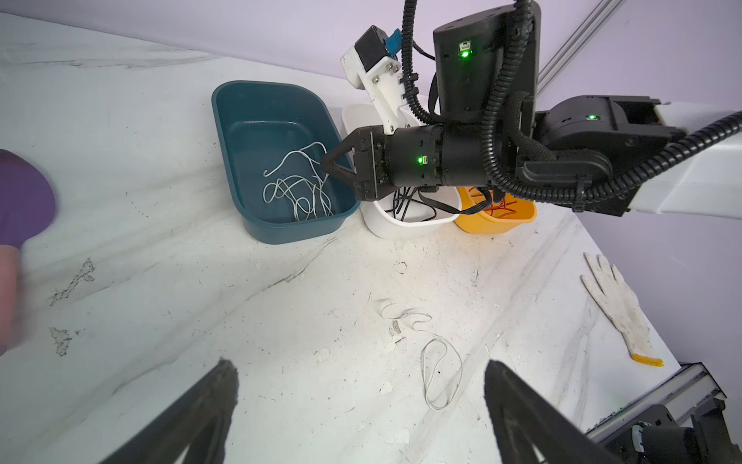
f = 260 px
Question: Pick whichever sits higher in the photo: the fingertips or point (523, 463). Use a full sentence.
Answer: The fingertips are higher in the photo.

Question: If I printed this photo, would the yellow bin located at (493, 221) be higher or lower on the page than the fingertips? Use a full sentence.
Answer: In the photo, the yellow bin located at (493, 221) appears higher than the fingertips.

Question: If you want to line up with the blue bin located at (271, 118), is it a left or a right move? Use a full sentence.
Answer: Compared with the jaws, the blue bin located at (271, 118) is off to the left.

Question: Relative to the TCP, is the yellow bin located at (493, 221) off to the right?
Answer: Yes.

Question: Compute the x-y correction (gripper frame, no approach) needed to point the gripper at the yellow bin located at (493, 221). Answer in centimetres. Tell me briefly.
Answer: Go 22.0 cm to the right and 9.8 cm down.

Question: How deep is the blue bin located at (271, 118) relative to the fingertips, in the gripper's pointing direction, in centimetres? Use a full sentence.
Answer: Ignoring sideways offset, the blue bin located at (271, 118) is ahead of the fingertips along the approach axis by 41.3 cm.

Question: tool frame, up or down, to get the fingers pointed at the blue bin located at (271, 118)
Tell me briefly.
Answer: Move the gripper up.

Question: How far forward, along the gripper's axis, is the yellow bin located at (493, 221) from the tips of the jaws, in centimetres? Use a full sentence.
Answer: The forward offset of the yellow bin located at (493, 221) from the gripper's fingertips along the gripper's pointing direction is 33.1 cm.

